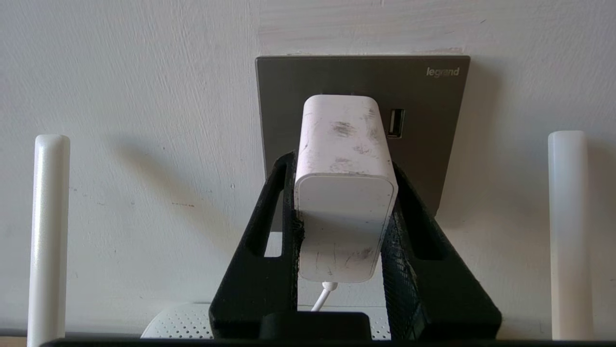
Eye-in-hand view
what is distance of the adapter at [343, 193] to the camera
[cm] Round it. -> The adapter at [343, 193] sits about 9 cm away.
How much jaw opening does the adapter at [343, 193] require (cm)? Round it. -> Close to 3 cm.
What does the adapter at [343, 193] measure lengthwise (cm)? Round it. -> Roughly 7 cm.
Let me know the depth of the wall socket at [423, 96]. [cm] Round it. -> 13 cm or so.
